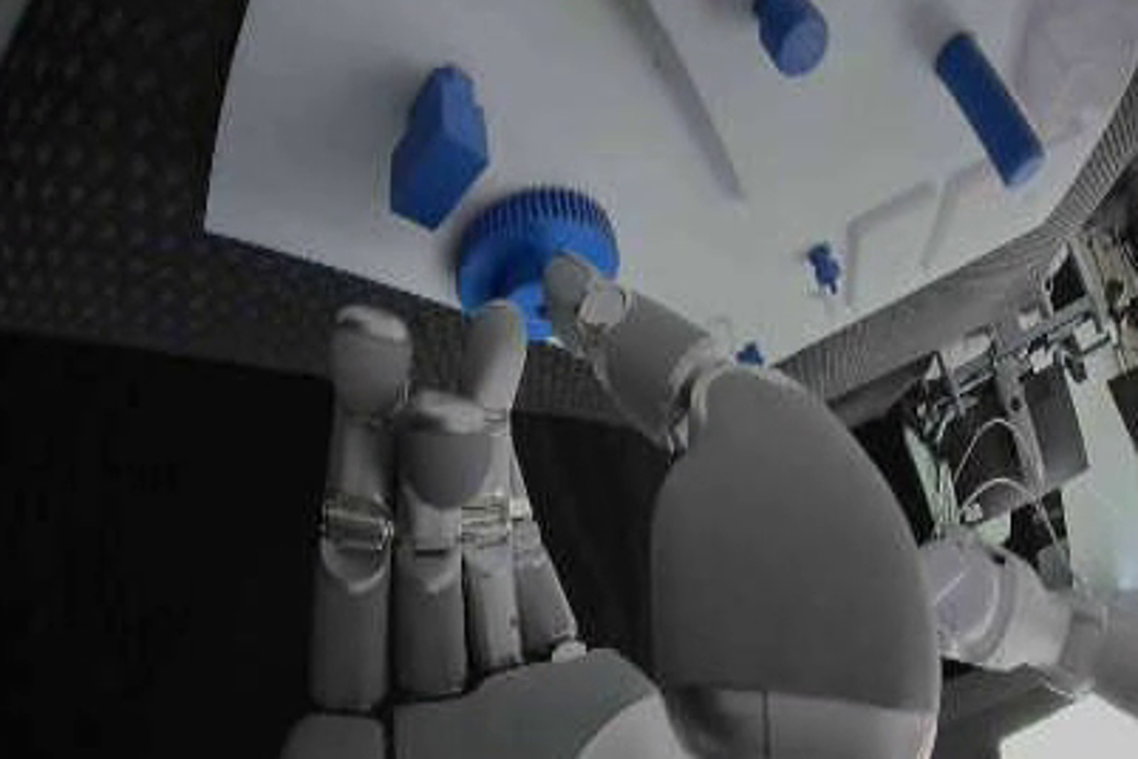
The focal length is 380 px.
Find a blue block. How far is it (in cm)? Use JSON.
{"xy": [437, 151], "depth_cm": 6.2}
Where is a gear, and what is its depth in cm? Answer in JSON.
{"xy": [539, 247], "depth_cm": 11.5}
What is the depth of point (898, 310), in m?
0.296
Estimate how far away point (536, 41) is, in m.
0.069
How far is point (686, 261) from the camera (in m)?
0.166
